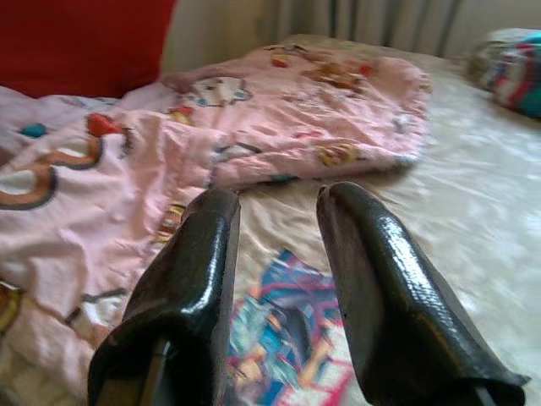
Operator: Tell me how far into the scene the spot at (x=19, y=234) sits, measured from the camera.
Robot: I'd say 37.4 centimetres.
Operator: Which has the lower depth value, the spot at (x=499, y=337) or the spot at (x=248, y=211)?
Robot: The spot at (x=499, y=337) is in front.
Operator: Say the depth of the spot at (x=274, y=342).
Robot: Somewhere near 34.7 centimetres.
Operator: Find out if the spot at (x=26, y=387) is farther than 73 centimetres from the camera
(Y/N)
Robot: N
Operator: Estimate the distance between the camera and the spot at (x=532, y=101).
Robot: 82.9 centimetres from the camera.
